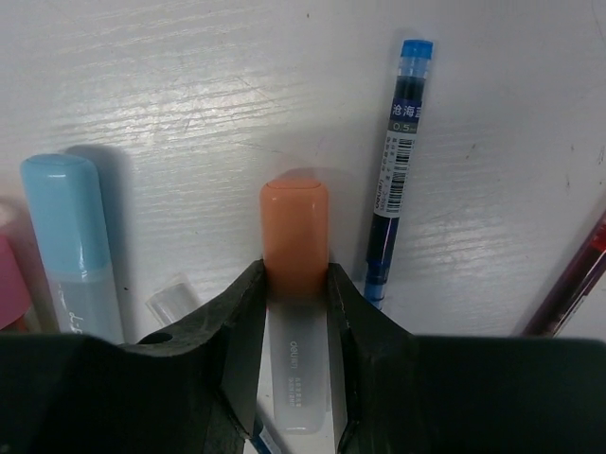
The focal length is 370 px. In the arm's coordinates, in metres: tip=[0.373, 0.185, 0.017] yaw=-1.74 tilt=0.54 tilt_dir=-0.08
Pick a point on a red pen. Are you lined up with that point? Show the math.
Red pen: pixel (568, 293)
Where the gripper would land: (296, 271)
Gap right in the image: about 0.107 m
Gap up in the image: about -0.006 m
Image right, in the arm's axes = (cos(yaw), sin(yaw)) = (cos(-1.74), sin(-1.74)) = (-0.168, -0.986)
Image up, in the arm's axes = (-sin(yaw), cos(yaw)) = (0.986, -0.168)
Move = gap right * image right + gap up * image up = 0.107 * (-0.168, -0.986) + (-0.006) * (0.986, -0.168) = (-0.024, -0.104) m
Target = tip + move = (0.373, 0.185) + (-0.024, -0.104) = (0.349, 0.081) m
Length of the move = sqrt((-0.024)^2 + (-0.104)^2) = 0.107 m
Lined up (within 0.02 m)? 0.107 >= 0.02, so no
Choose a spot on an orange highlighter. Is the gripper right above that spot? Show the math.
Orange highlighter: pixel (294, 236)
Where the gripper would land: (296, 271)
Gap right in the image: about 0.001 m
Gap up in the image: about 0.020 m
Image right, in the arm's axes = (cos(yaw), sin(yaw)) = (cos(-1.74), sin(-1.74)) = (-0.168, -0.986)
Image up, in the arm's axes = (-sin(yaw), cos(yaw)) = (0.986, -0.168)
Move = gap right * image right + gap up * image up = 0.001 * (-0.168, -0.986) + 0.020 * (0.986, -0.168) = (0.020, -0.004) m
Target = tip + move = (0.373, 0.185) + (0.020, -0.004) = (0.393, 0.181) m
Length of the move = sqrt(0.020^2 + (-0.004)^2) = 0.02040 m
Lined up (within 0.02 m)? 0.02040 >= 0.02, so no
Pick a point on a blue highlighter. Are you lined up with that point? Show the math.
Blue highlighter: pixel (71, 246)
Where the gripper would land: (296, 271)
Gap right in the image: about -0.081 m
Gap up in the image: about 0.016 m
Image right, in the arm's axes = (cos(yaw), sin(yaw)) = (cos(-1.74), sin(-1.74)) = (-0.168, -0.986)
Image up, in the arm's axes = (-sin(yaw), cos(yaw)) = (0.986, -0.168)
Move = gap right * image right + gap up * image up = -0.081 * (-0.168, -0.986) + 0.016 * (0.986, -0.168) = (0.029, 0.077) m
Target = tip + move = (0.373, 0.185) + (0.029, 0.077) = (0.402, 0.262) m
Length of the move = sqrt(0.029^2 + 0.077^2) = 0.082 m
Lined up (within 0.02 m)? 0.082 >= 0.02, so no
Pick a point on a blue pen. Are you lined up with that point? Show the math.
Blue pen: pixel (398, 142)
Where the gripper would land: (296, 271)
Gap right in the image: about 0.035 m
Gap up in the image: about 0.052 m
Image right, in the arm's axes = (cos(yaw), sin(yaw)) = (cos(-1.74), sin(-1.74)) = (-0.168, -0.986)
Image up, in the arm's axes = (-sin(yaw), cos(yaw)) = (0.986, -0.168)
Move = gap right * image right + gap up * image up = 0.035 * (-0.168, -0.986) + 0.052 * (0.986, -0.168) = (0.045, -0.043) m
Target = tip + move = (0.373, 0.185) + (0.045, -0.043) = (0.418, 0.142) m
Length of the move = sqrt(0.045^2 + (-0.043)^2) = 0.062 m
Lined up (within 0.02 m)? 0.062 >= 0.02, so no
